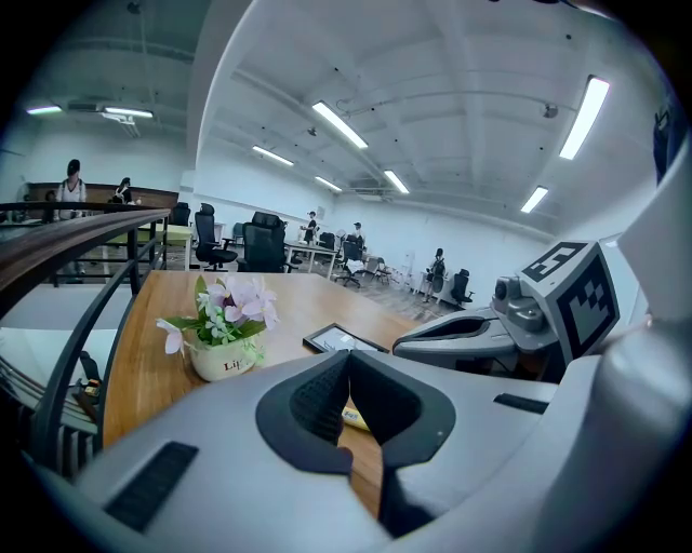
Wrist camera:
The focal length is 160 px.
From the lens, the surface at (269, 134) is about 3.29 m away.
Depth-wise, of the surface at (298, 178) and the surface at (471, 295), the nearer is the surface at (471, 295).
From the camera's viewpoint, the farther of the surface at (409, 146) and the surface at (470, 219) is the surface at (470, 219).
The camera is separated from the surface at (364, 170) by 4.80 m.
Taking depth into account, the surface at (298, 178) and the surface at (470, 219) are 6.13 m apart.
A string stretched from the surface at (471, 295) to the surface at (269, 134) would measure 7.22 m.
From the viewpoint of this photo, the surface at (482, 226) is 4.03 m away.
